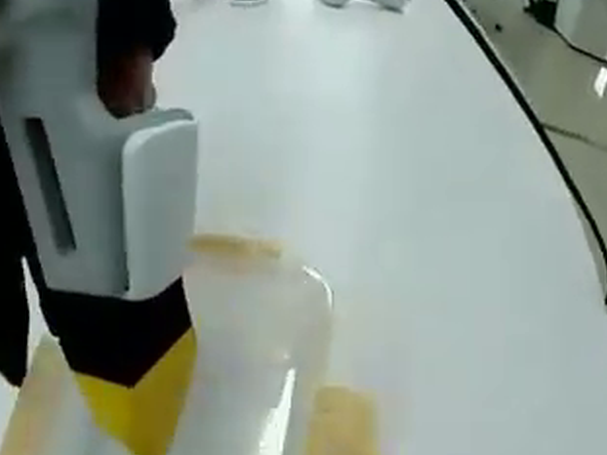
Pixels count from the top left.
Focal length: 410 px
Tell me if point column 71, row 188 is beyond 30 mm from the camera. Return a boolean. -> True
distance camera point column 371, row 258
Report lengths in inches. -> I'd say 10.3 in.
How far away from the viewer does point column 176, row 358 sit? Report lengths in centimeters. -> Roughly 9.1 cm from the viewpoint.
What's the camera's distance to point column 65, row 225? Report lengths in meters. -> The camera is 0.066 m from point column 65, row 225.
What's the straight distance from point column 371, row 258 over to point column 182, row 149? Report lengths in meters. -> Roughly 0.205 m.
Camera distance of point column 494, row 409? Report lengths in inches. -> I'd estimate 7.9 in.
